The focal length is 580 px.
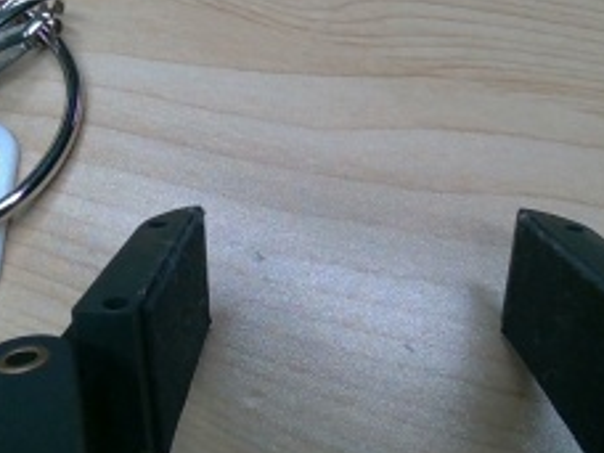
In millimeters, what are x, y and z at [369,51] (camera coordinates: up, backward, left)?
(43, -142, -17)

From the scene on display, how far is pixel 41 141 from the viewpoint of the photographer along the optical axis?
129 millimetres

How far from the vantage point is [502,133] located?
13.0 centimetres

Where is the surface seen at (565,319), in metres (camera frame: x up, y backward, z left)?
(-0.013, -0.077, -0.036)

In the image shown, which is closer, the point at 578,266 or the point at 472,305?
the point at 578,266

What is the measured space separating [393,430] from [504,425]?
2.0 centimetres

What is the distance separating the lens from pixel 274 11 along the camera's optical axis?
0.150 meters

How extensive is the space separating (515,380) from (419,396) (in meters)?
0.018

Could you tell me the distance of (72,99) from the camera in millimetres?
132

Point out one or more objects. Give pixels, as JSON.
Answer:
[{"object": "ring", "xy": [67, 115]}]

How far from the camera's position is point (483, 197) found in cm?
12.2

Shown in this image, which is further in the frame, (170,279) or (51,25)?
(51,25)

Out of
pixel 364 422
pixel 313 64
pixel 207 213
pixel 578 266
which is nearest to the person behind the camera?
pixel 578 266

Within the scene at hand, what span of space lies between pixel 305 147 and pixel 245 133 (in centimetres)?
1.4

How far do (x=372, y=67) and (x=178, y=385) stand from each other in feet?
0.304

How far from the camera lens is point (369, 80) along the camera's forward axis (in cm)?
13.8

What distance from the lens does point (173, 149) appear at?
128mm

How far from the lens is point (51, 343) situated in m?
0.065
